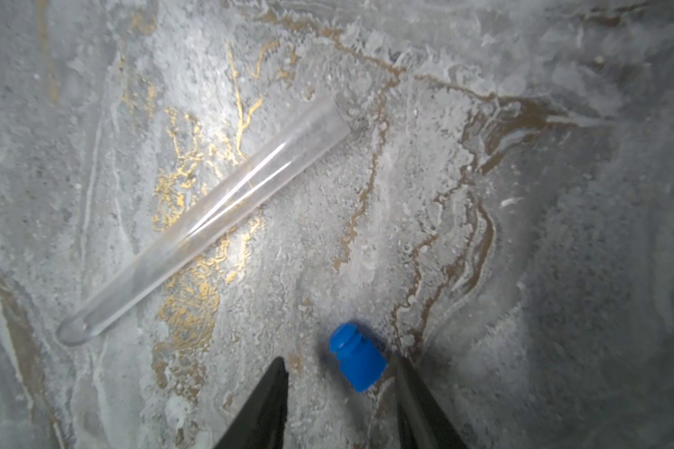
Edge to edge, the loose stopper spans 0.6 inches.
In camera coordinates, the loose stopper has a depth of 3.9 inches.
